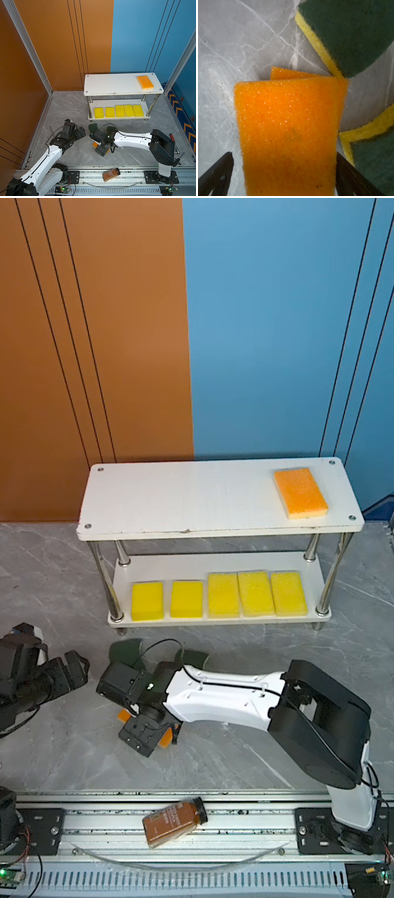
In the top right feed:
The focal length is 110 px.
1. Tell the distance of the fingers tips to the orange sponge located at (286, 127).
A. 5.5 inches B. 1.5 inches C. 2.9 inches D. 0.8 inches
B. 1.5 inches
